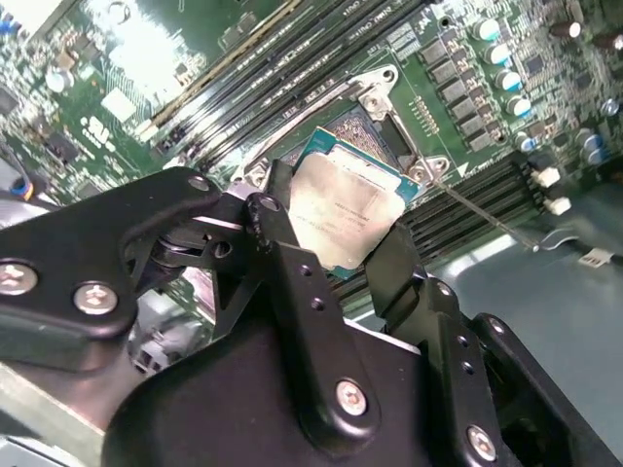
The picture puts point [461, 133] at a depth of 7.8 inches.
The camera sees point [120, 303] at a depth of 2.5 inches.
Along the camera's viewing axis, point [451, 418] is 2.8 inches out.
